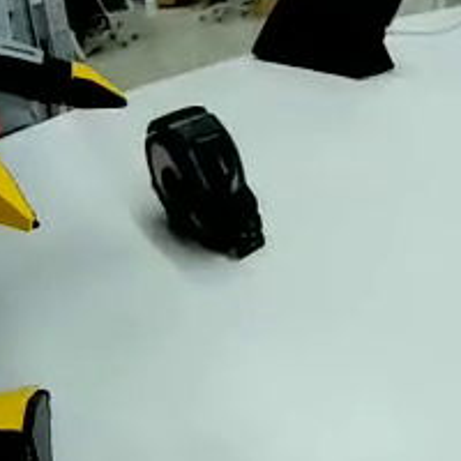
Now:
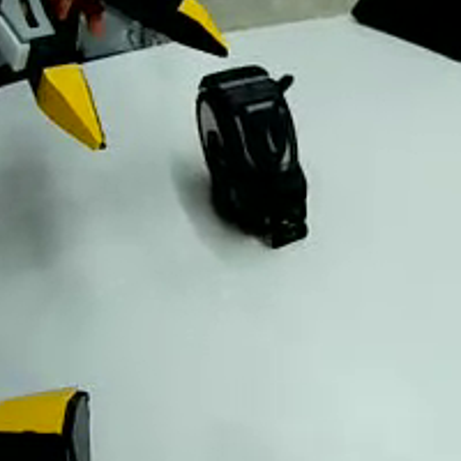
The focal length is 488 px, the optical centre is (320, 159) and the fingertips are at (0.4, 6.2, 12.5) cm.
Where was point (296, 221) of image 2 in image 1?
[253, 232]
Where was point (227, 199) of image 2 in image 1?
[188, 223]
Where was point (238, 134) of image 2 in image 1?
[193, 165]
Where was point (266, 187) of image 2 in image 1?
[223, 207]
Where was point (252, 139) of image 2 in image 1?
[206, 166]
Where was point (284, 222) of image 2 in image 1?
[243, 235]
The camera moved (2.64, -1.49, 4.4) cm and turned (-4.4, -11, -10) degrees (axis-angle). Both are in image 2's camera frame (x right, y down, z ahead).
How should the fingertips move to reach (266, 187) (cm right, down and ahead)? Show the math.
Same point in image 1: (223, 207)
Lens distortion: small
Without the rotation = (223, 207) rotated by (4.4, 11, 10) degrees = (314, 160)
Shift in x = 314 - 266 = 48 px
Pixels from centre = 314 - 320 = -6 px
Depth = (focal length · move right - pixels from centre · move ahead) / shift = (488 · 2.64 - (-6) · 4.4) / 48 = (1288.32 - (-26.4)) / 48 = 1314.72 / 48 = 27.4 cm
Right of the camera = (x - centre x) · depth / focal length = (266 - 320) · 27.4 / 488 = -3.0 cm
Down from the camera = (y - centre y) · depth / focal length = (187 - 159) · 27.4 / 488 = 1.6 cm
From the fingertips = (right, down, depth) - fingertips = (-3.0, 1.6, 27.4) - (0.4, 6.2, 12.5) = (-3.4, -4.6, 14.9) cm
Between the fingers? no
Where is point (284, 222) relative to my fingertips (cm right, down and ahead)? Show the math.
Same point in image 1: (243, 235)
Lens distortion: small
Without the rotation = (243, 235) rotated by (4.4, 11, 10) degrees = (329, 190)
Shift in x = 329 - 284 = 45 px
Pixels from centre = 329 - 320 = 9 px
Depth = (focal length · move right - pixels from centre · move ahead) / shift = (488 · 2.64 - 9 · 4.4) / 45 = (1288.32 - 39.6) / 45 = 1248.72 / 45 = 27.7 cm
Right of the camera = (x - centre x) · depth / focal length = (284 - 320) · 27.7 / 488 = -2.0 cm
Down from the camera = (y - centre y) · depth / focal length = (222 - 159) · 27.7 / 488 = 3.6 cm
From the fingertips = (right, down, depth) - fingertips = (-2.0, 3.6, 27.7) - (0.4, 6.2, 12.5) = (-2.4, -2.6, 15.2) cm
Between the fingers? no
